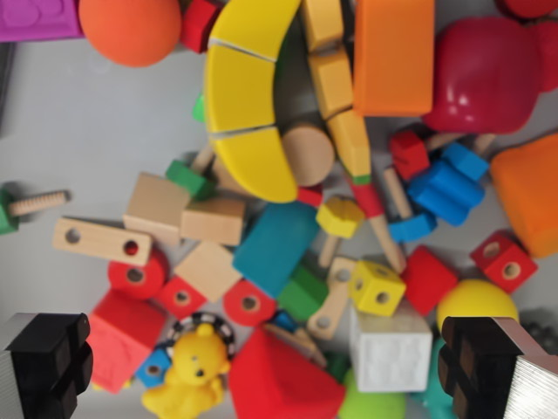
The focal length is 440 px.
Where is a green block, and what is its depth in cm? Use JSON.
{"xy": [302, 296], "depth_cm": 35.5}
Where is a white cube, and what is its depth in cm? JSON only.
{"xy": [390, 346], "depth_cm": 35.2}
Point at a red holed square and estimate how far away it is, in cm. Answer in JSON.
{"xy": [504, 262], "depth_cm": 35.2}
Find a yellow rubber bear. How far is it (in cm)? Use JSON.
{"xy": [190, 390], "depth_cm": 39.1}
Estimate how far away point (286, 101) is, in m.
0.339
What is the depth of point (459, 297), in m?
0.349
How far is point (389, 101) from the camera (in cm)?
27.6
